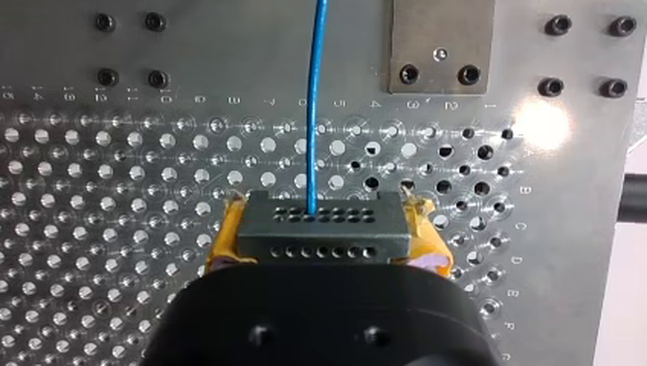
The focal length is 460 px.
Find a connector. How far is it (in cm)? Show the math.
Location: (321, 223)
Endpoints: (238, 227), (408, 227)
Span in the image = 408 − 238 = 170 px
Actual span ≈ 4.2 cm
Depth = focal length × actual span / span in the image = 460 × 4.2 / 170 = 11.4 cm
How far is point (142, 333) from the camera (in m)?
0.30
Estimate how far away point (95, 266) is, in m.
0.29
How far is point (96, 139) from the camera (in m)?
0.28
